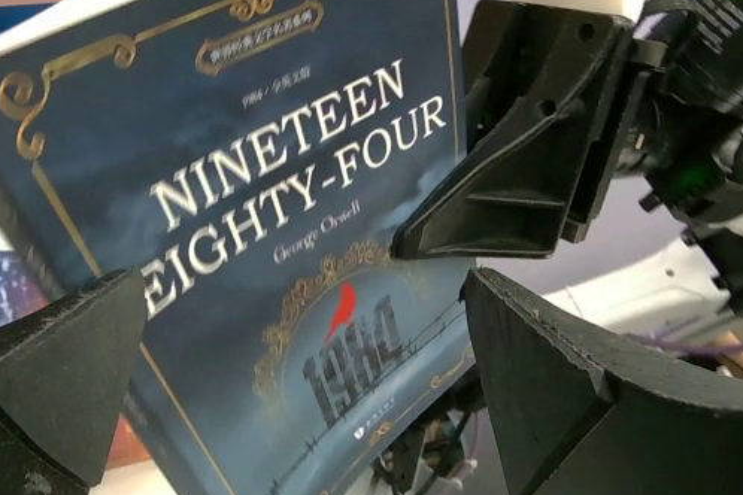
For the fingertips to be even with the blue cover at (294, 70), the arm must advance 5.5 cm.
